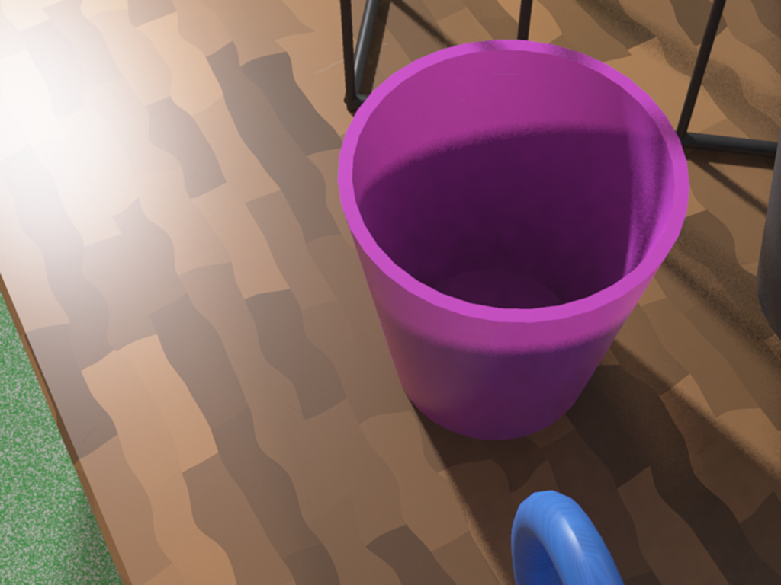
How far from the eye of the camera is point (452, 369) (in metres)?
0.282

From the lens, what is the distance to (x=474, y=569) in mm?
305

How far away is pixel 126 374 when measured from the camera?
333 mm

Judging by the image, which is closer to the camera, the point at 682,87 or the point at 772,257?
the point at 772,257

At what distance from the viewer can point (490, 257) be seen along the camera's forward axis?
341 mm

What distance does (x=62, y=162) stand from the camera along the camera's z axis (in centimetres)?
36.9

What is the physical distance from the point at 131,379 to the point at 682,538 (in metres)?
0.145

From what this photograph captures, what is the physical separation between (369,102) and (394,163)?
0.84 inches

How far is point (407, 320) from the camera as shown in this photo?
0.270 metres

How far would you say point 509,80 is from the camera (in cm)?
29.3

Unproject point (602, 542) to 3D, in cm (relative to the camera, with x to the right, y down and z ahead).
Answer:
(3.8, 4.5, 22.7)

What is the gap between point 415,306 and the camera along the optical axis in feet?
0.850

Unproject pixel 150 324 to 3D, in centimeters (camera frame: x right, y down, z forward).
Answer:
(-6.4, 0.8, 34.1)

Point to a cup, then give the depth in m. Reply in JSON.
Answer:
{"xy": [508, 225], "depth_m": 0.330}

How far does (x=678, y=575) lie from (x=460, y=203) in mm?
105

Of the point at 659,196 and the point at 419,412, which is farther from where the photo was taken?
the point at 419,412

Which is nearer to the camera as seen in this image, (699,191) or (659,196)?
(659,196)

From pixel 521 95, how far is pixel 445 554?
0.110 metres
